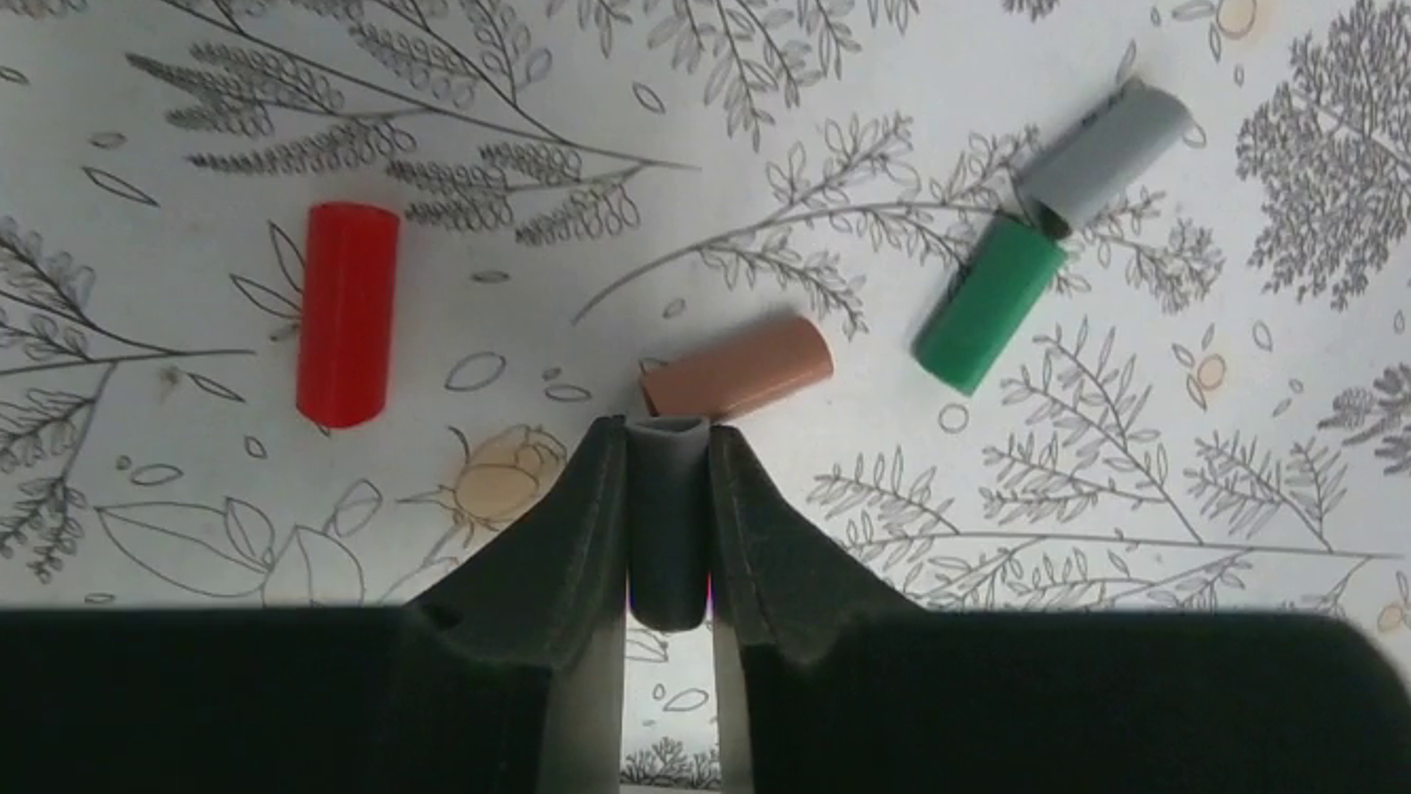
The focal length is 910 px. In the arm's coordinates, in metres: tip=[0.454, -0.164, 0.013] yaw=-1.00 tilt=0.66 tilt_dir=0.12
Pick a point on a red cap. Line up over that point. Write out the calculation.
Red cap: at (347, 316)
Where the gripper would land: (664, 428)
Error right in the picture ≈ -0.048 m
Error up in the picture ≈ 0.026 m
Picture right, in the arm's axes = (cos(yaw), sin(yaw)) = (cos(-1.00), sin(-1.00)) = (0.540, -0.841)
Picture up, in the arm's axes = (-sin(yaw), cos(yaw)) = (0.841, 0.540)
Move = error right * picture right + error up * picture up = -0.048 * (0.540, -0.841) + 0.026 * (0.841, 0.540) = (-0.004, 0.054) m
Target = tip + move = (0.454, -0.164) + (-0.004, 0.054) = (0.450, -0.110) m
Length of the move = sqrt((-0.004)^2 + 0.054^2) = 0.054 m
Lined up before the move (within 0.02 m)? 0.054 >= 0.02, so no
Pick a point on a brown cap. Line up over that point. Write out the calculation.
Brown cap: at (737, 365)
Where the gripper would land: (664, 428)
Error right in the picture ≈ 0.011 m
Error up in the picture ≈ 0.013 m
Picture right, in the arm's axes = (cos(yaw), sin(yaw)) = (cos(-1.00), sin(-1.00)) = (0.540, -0.841)
Picture up, in the arm's axes = (-sin(yaw), cos(yaw)) = (0.841, 0.540)
Move = error right * picture right + error up * picture up = 0.011 * (0.540, -0.841) + 0.013 * (0.841, 0.540) = (0.017, -0.002) m
Target = tip + move = (0.454, -0.164) + (0.017, -0.002) = (0.471, -0.166) m
Length of the move = sqrt(0.017^2 + (-0.002)^2) = 0.017 m
Lined up before the move (within 0.02 m)? 0.017 < 0.02, so yes
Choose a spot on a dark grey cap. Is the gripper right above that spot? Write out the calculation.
Dark grey cap: at (665, 500)
Where the gripper would land: (664, 428)
Error right in the picture ≈ -0.009 m
Error up in the picture ≈ 0.002 m
Picture right, in the arm's axes = (cos(yaw), sin(yaw)) = (cos(-1.00), sin(-1.00)) = (0.540, -0.841)
Picture up, in the arm's axes = (-sin(yaw), cos(yaw)) = (0.841, 0.540)
Move = error right * picture right + error up * picture up = -0.009 * (0.540, -0.841) + 0.002 * (0.841, 0.540) = (-0.003, 0.009) m
Target = tip + move = (0.454, -0.164) + (-0.003, 0.009) = (0.451, -0.155) m
Length of the move = sqrt((-0.003)^2 + 0.009^2) = 0.009 m
Lined up (within 0.02 m)? 0.009 < 0.02, so yes
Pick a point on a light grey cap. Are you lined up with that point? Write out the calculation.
Light grey cap: at (1103, 155)
Where the gripper would land: (664, 428)
Error right in the picture ≈ 0.076 m
Error up in the picture ≈ 0.045 m
Picture right, in the arm's axes = (cos(yaw), sin(yaw)) = (cos(-1.00), sin(-1.00)) = (0.540, -0.841)
Picture up, in the arm's axes = (-sin(yaw), cos(yaw)) = (0.841, 0.540)
Move = error right * picture right + error up * picture up = 0.076 * (0.540, -0.841) + 0.045 * (0.841, 0.540) = (0.079, -0.040) m
Target = tip + move = (0.454, -0.164) + (0.079, -0.040) = (0.533, -0.204) m
Length of the move = sqrt(0.079^2 + (-0.040)^2) = 0.089 m
Lined up (within 0.02 m)? 0.089 >= 0.02, so no
